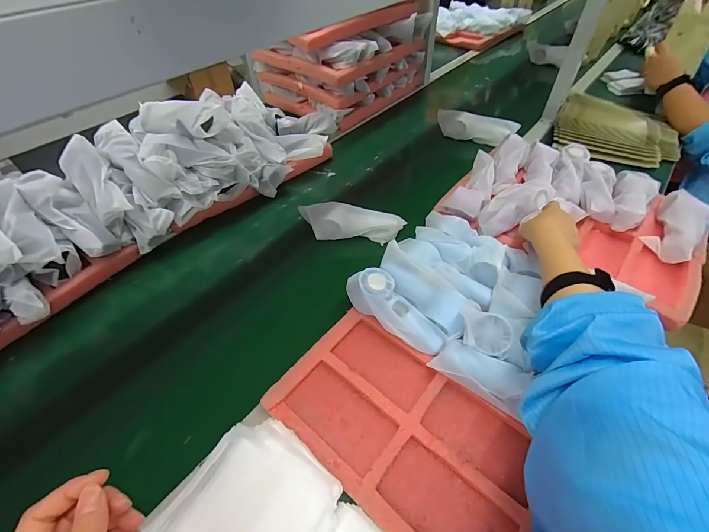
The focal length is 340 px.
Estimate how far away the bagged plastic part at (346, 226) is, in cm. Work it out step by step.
Opposite edges: (299, 213), (406, 222)
Physical size ≈ 21.3 cm
Size in pixels = √((406 − 299)² + (222 − 213)²) = 107 px
Depth = focal length × physical size ÷ size in pixels = 340 × 21.3 ÷ 107 = 67.7 cm
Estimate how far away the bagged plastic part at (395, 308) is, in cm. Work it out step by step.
Opposite edges: (355, 273), (435, 354)
Physical size ≈ 16.8 cm
Size in pixels = √((435 − 355)² + (354 − 273)²) = 114 px
Depth = focal length × physical size ÷ size in pixels = 340 × 16.8 ÷ 114 = 50.1 cm
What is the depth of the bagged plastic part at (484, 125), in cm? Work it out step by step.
Opposite edges: (437, 116), (517, 131)
Physical size ≈ 21.9 cm
Size in pixels = √((517 − 437)² + (131 − 116)²) = 81 px
Depth = focal length × physical size ÷ size in pixels = 340 × 21.9 ÷ 81 = 91.9 cm
